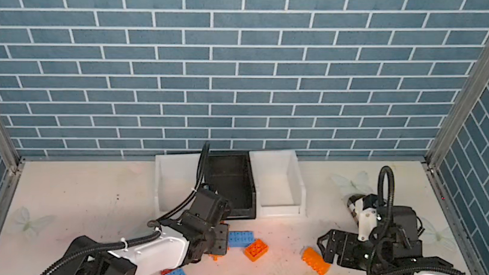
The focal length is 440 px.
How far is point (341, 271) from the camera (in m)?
1.013
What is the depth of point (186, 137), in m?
1.220
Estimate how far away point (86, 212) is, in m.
1.116
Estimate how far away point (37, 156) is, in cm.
126.0
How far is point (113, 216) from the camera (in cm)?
110.2
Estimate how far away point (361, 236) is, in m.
0.838
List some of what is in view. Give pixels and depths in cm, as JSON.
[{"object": "orange lego near bins", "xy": [255, 251], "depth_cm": 103.0}]
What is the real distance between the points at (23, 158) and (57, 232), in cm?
31.1
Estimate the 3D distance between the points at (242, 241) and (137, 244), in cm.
44.7
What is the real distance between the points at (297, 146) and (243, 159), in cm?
19.8
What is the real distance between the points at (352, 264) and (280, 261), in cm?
21.8
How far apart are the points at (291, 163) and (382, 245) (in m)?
0.460
